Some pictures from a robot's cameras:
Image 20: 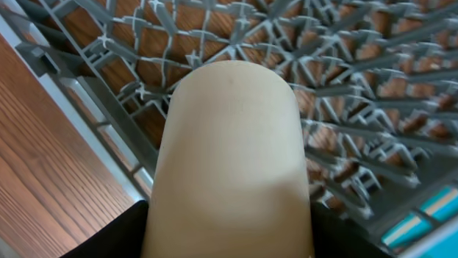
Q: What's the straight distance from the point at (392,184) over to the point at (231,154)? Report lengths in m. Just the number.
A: 0.315
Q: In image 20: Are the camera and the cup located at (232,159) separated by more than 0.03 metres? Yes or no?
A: yes
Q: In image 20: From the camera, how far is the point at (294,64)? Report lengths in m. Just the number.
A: 0.281
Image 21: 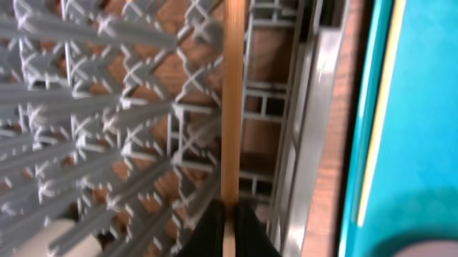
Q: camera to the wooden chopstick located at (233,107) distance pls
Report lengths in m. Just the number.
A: 0.077
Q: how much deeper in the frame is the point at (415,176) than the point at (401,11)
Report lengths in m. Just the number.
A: 0.025
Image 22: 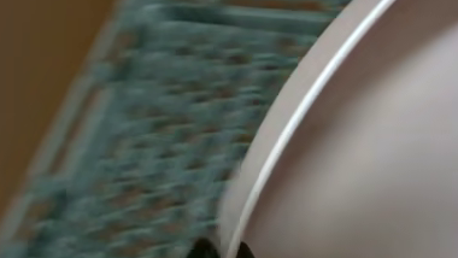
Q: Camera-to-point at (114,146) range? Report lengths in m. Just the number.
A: 0.601
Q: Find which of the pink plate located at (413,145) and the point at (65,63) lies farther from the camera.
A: point at (65,63)
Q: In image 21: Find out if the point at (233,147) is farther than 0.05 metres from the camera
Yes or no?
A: yes
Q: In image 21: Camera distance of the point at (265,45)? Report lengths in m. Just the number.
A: 0.181
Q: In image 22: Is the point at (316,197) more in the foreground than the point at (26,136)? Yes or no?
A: yes
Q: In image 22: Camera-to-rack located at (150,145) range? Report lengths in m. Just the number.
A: 0.571
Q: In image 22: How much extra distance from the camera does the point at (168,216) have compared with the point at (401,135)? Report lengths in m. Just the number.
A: 0.389
